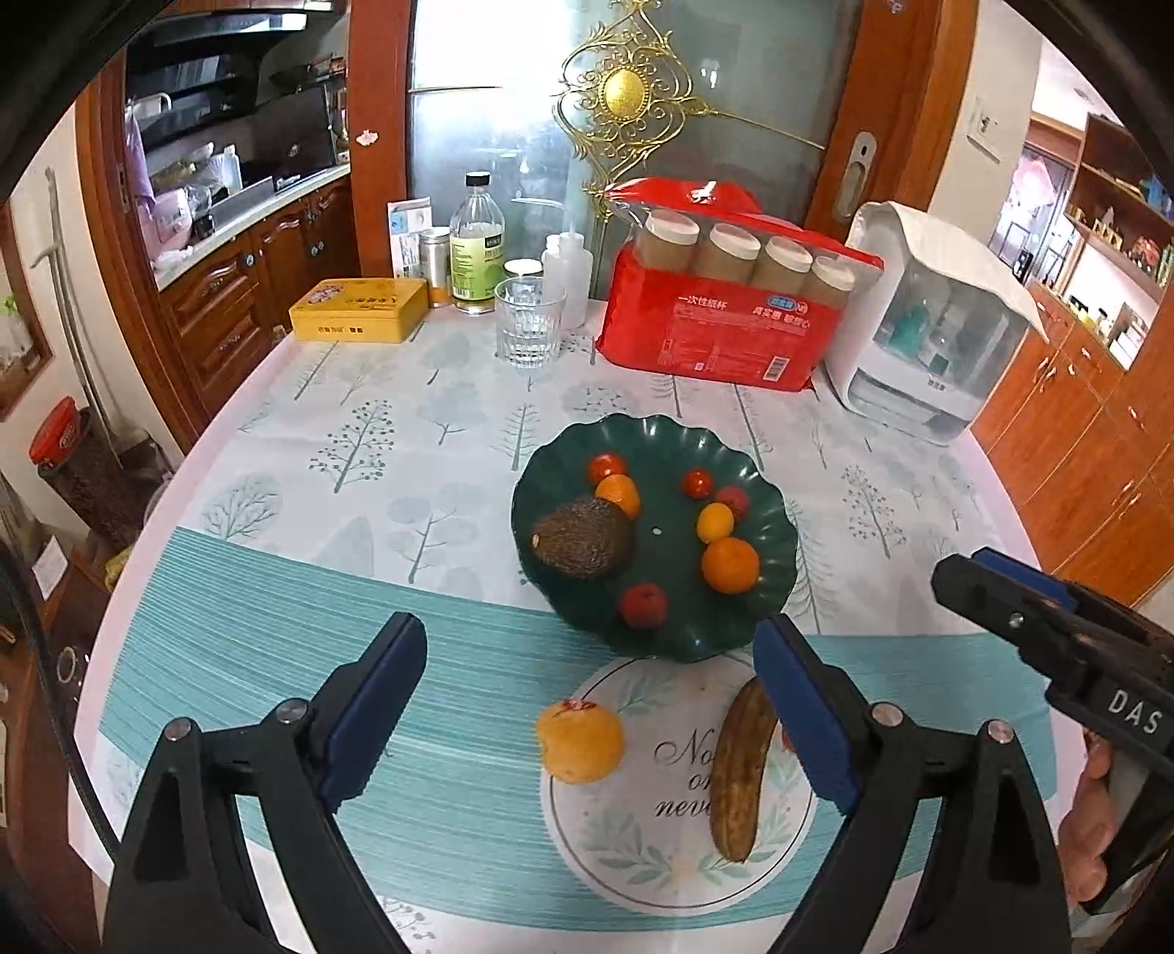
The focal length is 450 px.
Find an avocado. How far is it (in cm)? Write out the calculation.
Location: (582, 537)
Edges: (543, 517), (628, 560)
Apparent span = sqrt((628 - 543)^2 + (560 - 517)^2) = 95 px
Actual span ≈ 6.7 cm
Distance = focal length * actual span / apparent span = 450 * 6.7 / 95 = 31.7 cm
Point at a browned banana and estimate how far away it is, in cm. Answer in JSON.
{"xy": [742, 767], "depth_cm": 23.4}
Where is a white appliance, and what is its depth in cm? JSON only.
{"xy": [938, 323], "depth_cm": 41.3}
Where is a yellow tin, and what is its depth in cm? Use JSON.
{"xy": [360, 310], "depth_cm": 48.2}
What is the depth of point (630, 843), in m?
0.22
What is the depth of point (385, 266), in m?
0.58
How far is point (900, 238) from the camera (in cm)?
36.3
